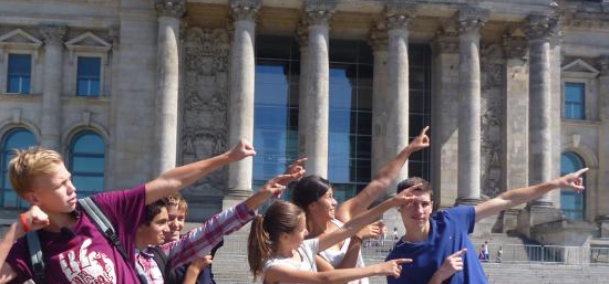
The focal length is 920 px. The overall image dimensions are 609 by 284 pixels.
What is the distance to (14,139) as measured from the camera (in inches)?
1718

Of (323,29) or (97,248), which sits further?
(323,29)

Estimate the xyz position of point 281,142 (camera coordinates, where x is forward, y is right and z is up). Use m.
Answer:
(43.46, -1.07, 0.00)

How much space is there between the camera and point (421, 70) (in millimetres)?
44339

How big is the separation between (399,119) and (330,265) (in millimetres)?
32557

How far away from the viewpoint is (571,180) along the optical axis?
732cm

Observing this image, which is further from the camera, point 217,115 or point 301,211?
point 217,115

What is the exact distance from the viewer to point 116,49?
4325 cm

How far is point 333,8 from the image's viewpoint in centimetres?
3941

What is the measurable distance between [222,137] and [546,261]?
1516 cm

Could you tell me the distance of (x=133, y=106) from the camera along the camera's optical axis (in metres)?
42.0

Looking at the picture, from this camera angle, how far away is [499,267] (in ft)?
104

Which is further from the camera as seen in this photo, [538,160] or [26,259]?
[538,160]

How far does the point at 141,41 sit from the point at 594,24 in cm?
2252

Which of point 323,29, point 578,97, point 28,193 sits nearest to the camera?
point 28,193

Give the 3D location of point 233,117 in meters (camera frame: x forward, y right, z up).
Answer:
(38.73, -3.00, 1.02)

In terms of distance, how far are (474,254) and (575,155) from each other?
42.2m

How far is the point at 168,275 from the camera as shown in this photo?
22.0 ft

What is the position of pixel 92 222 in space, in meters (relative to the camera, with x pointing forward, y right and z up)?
(5.09, -1.17, -0.45)

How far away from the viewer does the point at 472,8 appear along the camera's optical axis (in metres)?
40.1

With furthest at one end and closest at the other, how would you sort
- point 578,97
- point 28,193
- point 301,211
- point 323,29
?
point 578,97 → point 323,29 → point 301,211 → point 28,193

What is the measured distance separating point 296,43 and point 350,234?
37.4 meters

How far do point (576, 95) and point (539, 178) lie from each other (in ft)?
29.1
